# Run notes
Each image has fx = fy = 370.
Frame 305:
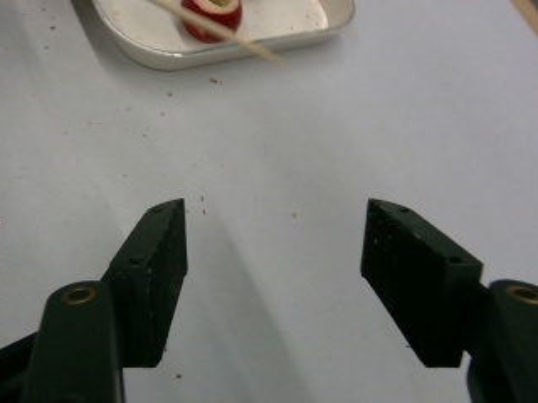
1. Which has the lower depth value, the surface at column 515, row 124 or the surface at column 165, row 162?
the surface at column 165, row 162
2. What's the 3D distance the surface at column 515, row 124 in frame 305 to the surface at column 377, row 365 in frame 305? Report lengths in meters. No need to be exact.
0.22m
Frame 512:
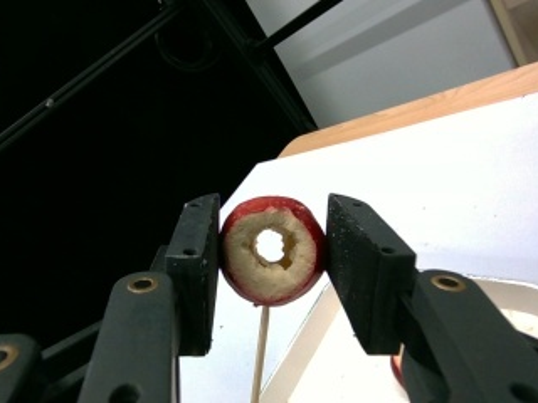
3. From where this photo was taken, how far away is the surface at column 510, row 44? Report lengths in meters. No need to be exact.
1.30m
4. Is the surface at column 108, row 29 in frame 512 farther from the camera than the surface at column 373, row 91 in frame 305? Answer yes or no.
yes
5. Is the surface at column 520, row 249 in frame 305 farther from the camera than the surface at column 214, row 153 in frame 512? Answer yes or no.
no
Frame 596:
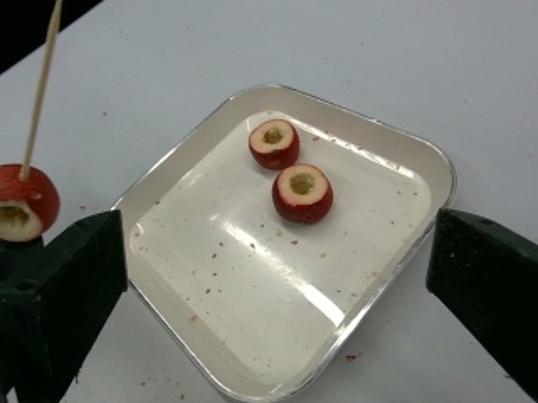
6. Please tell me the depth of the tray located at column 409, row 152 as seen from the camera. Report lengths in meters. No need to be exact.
0.19m
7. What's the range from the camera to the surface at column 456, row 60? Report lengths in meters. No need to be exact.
0.24m
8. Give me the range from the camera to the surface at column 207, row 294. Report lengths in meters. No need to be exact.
0.19m
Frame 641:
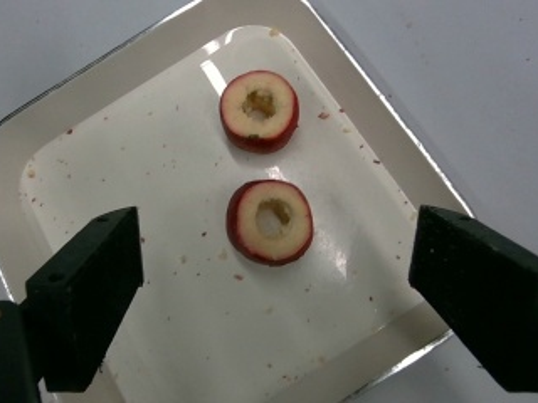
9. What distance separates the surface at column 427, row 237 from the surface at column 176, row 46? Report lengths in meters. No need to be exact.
0.12m
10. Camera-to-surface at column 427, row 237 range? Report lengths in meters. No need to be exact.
0.09m
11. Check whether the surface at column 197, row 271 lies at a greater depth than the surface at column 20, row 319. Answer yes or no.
yes
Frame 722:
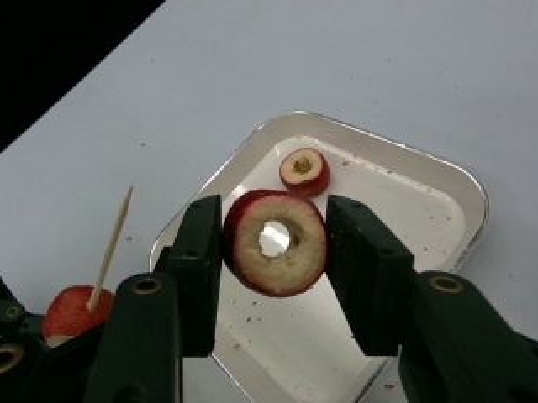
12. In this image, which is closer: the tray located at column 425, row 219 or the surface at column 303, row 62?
the tray located at column 425, row 219
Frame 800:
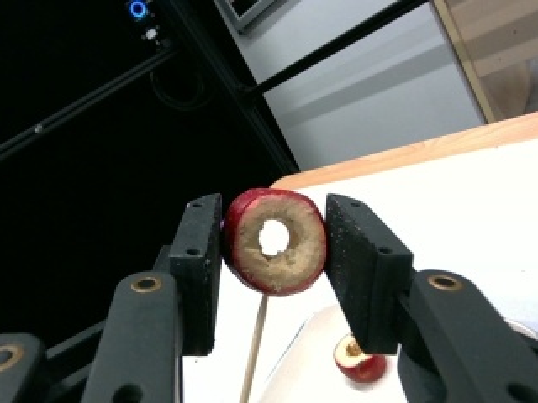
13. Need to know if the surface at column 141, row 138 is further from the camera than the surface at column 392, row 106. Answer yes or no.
no
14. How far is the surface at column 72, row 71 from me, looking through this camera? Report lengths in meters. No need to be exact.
1.18m
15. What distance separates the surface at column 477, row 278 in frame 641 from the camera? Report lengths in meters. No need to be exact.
0.08m
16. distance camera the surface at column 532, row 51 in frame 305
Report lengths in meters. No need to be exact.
0.33m
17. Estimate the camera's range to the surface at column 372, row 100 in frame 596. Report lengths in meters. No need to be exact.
0.24m
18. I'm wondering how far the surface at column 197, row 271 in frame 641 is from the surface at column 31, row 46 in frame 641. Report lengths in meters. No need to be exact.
0.13m
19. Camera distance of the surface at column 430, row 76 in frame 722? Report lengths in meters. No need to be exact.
0.25m
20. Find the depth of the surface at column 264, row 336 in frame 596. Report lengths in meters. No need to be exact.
0.17m
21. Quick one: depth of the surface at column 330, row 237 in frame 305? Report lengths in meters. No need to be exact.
0.18m
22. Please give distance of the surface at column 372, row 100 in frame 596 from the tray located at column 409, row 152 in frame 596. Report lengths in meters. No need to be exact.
0.06m
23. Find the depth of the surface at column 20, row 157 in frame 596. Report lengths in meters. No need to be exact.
0.30m
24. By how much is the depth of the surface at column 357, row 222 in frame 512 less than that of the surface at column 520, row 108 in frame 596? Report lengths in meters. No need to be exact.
0.12m
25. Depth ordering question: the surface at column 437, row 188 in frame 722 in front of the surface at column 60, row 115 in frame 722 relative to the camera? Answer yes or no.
yes
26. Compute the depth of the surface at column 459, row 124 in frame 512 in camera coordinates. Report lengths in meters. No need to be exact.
0.36m
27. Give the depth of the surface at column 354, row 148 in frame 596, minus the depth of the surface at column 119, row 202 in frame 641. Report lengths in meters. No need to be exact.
0.07m
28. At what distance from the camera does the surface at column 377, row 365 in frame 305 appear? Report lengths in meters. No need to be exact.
0.16m
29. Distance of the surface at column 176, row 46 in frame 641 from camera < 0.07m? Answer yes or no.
no
